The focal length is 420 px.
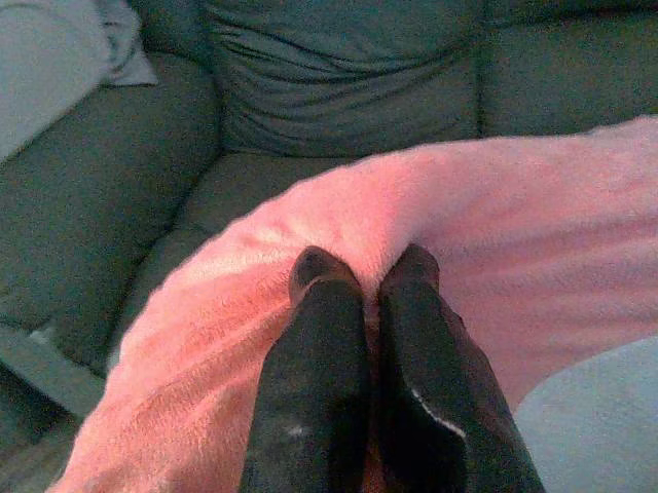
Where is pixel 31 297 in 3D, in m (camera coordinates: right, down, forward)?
(-0.280, 0.047, 0.385)

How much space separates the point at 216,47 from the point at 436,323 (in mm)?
834

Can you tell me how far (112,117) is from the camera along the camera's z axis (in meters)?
0.59

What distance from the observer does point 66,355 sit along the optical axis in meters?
0.42

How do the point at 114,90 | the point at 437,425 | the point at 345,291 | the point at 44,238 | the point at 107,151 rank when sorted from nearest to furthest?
the point at 437,425 < the point at 345,291 < the point at 44,238 < the point at 107,151 < the point at 114,90

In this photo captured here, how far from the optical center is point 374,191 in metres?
0.11

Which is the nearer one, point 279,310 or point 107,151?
point 279,310

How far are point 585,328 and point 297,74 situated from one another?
2.307 ft

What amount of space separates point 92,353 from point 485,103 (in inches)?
30.06

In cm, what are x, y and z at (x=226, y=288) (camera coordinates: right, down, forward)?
(-3.1, 1.2, 12.1)

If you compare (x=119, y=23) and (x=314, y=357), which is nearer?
(x=314, y=357)

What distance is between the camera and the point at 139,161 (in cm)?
56.7

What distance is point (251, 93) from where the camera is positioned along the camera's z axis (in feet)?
2.50

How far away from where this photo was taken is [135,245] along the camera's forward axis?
0.51 metres

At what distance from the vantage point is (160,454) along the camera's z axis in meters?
0.08

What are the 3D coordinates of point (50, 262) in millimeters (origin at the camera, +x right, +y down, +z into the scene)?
(-278, 15, 408)

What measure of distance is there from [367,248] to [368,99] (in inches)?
27.84

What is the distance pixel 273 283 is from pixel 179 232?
0.50 metres

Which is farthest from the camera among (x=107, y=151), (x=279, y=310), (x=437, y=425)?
(x=107, y=151)

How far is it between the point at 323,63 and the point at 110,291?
1.652 feet

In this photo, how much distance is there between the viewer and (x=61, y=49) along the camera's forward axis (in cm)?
56.1

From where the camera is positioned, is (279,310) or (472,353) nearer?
(472,353)

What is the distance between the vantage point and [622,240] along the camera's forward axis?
0.12 metres
